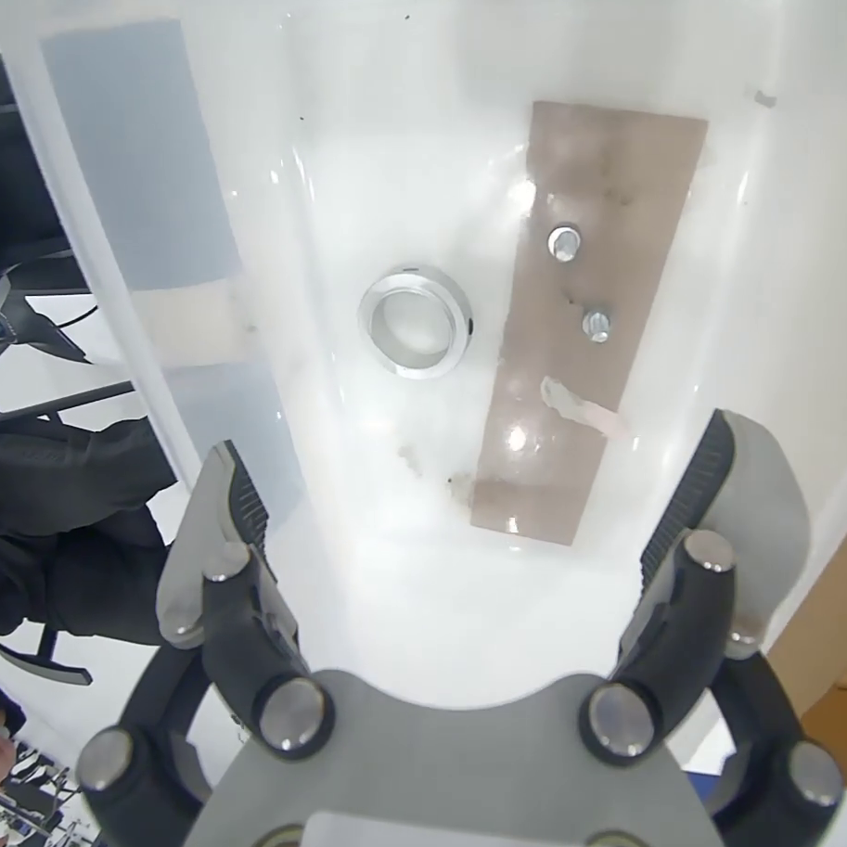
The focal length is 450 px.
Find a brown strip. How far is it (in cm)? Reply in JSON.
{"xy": [623, 167], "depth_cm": 15.9}
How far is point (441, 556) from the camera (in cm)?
29.2
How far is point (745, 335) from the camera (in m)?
0.18
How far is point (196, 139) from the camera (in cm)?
17.3
